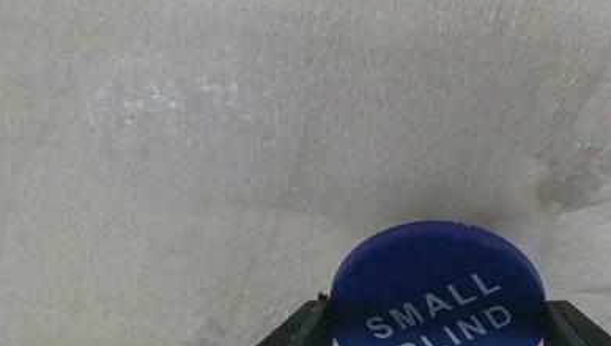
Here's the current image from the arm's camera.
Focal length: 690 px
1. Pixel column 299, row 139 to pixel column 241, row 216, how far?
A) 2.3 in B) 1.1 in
B) 1.1 in
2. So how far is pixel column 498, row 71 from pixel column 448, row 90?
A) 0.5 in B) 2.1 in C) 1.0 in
A) 0.5 in
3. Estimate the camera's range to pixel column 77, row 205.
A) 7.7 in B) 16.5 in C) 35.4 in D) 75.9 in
A) 7.7 in
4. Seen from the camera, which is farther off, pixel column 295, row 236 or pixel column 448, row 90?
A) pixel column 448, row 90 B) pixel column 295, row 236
B) pixel column 295, row 236
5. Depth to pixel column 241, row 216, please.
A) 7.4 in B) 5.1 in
A) 7.4 in
